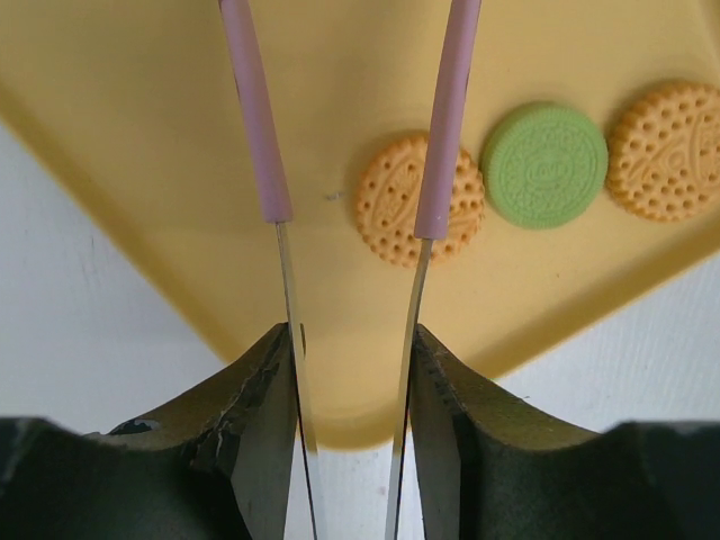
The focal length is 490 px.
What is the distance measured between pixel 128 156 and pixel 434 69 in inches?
4.52

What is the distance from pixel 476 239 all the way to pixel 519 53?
68mm

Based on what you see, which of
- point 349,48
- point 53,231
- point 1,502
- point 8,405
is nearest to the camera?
point 1,502

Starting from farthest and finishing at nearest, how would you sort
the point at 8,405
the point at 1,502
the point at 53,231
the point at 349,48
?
the point at 8,405
the point at 53,231
the point at 349,48
the point at 1,502

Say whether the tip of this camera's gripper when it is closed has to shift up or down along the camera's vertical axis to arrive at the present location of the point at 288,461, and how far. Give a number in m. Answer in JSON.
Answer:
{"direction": "down", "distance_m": 0.029}

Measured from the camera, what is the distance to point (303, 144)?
17.9 cm

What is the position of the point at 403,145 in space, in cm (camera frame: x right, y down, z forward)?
(1.5, -4.3, 17.1)

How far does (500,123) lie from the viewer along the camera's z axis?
17.8cm

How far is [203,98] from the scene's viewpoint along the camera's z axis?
172mm

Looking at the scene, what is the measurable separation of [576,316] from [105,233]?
0.188 meters

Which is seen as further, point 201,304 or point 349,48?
point 201,304

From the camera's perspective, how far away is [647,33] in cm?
16.8

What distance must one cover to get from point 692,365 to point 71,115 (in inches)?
10.93

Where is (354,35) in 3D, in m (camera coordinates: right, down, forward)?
(-0.002, -0.080, 0.166)

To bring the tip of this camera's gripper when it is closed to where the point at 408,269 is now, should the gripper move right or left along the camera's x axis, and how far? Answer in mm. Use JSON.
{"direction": "right", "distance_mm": 21}

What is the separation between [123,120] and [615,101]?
0.178m

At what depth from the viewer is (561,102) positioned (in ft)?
0.577

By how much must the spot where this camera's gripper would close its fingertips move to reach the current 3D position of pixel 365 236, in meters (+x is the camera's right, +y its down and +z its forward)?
(0.004, -0.032, 0.035)

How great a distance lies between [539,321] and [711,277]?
0.248 ft

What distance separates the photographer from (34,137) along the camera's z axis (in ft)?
0.557

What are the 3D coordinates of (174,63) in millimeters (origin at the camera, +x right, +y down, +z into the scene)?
(-64, -71, 168)

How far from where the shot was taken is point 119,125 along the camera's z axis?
174 mm

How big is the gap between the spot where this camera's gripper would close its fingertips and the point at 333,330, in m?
0.058

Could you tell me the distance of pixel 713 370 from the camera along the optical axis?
22.2 centimetres

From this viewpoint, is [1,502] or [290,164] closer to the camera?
[1,502]

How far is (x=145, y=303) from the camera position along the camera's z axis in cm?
20.1
